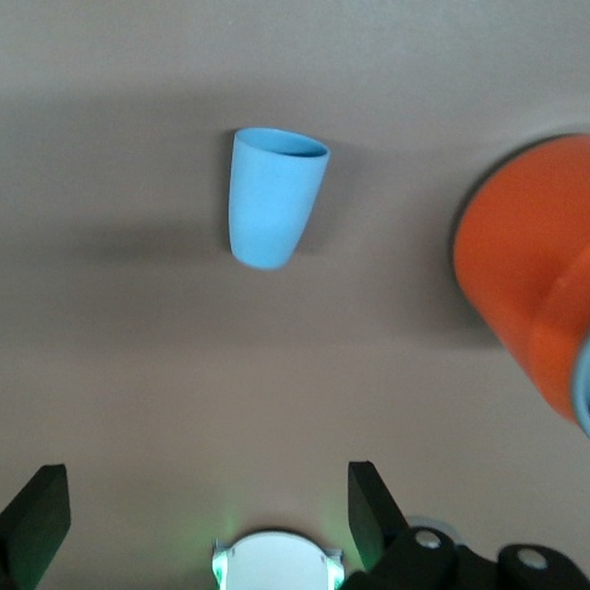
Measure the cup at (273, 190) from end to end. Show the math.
True size ≈ 12.1 cm
Edges: (261, 269), (284, 130)
Apparent size = √((284 − 261)² + (269 − 130)²) = 141 px
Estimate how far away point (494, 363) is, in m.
0.496
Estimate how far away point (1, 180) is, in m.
0.453
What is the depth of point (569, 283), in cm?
27.5
